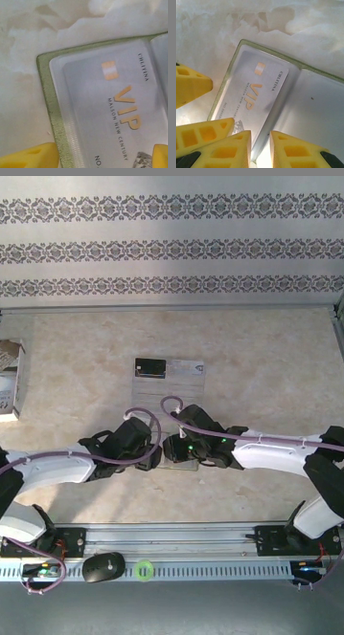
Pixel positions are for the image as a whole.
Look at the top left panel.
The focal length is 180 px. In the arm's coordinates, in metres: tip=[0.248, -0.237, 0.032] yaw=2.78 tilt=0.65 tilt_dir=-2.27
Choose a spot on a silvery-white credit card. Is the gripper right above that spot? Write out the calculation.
Silvery-white credit card: pixel (116, 113)
Where the gripper would land: (98, 146)
Error right in the picture: about 0.011 m
Error up in the picture: about 0.020 m
Picture right, in the arm's axes = (cos(yaw), sin(yaw)) = (cos(2.78), sin(2.78)) = (-0.935, 0.354)
Picture up, in the arm's axes = (-sin(yaw), cos(yaw)) = (-0.354, -0.935)
Move = error right * picture right + error up * picture up = 0.011 * (-0.935, 0.354) + 0.020 * (-0.354, -0.935) = (-0.017, -0.015) m
Goal = tip + move = (0.248, -0.237) + (-0.017, -0.015) = (0.231, -0.252) m
Distance to move = sqrt((-0.017)^2 + (-0.015)^2) = 0.023 m
Lined up (within 0.02 m)? 0.023 >= 0.02, so no
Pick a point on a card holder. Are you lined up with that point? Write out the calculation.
Card holder: pixel (55, 126)
Where the gripper would land: (98, 146)
Error right in the picture: about -0.027 m
Error up in the picture: about 0.012 m
Picture right, in the arm's axes = (cos(yaw), sin(yaw)) = (cos(2.78), sin(2.78)) = (-0.935, 0.354)
Picture up, in the arm's axes = (-sin(yaw), cos(yaw)) = (-0.354, -0.935)
Move = error right * picture right + error up * picture up = -0.027 * (-0.935, 0.354) + 0.012 * (-0.354, -0.935) = (0.021, -0.021) m
Goal = tip + move = (0.248, -0.237) + (0.021, -0.021) = (0.269, -0.258) m
Distance to move = sqrt(0.021^2 + (-0.021)^2) = 0.030 m
Lined up (within 0.02 m)? 0.030 >= 0.02, so no
